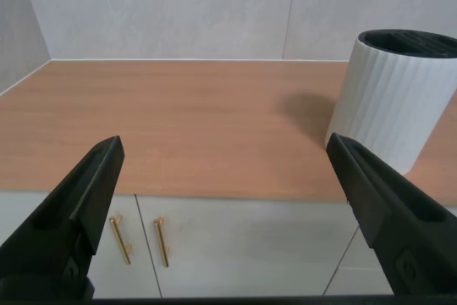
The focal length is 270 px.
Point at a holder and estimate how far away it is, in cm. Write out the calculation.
Location: (401, 96)
Edge pixels: (347, 68), (442, 111)
Span in pixels = sqrt((442 - 347)^2 + (111 - 68)^2) = 104 px
Physical span ≈ 14.0 cm
Depth = focal length * physical span / span in pixels = 270 * 14.0 / 104 = 36.3 cm
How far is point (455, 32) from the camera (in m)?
0.80
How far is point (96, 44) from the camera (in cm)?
89.4
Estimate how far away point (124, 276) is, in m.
0.67
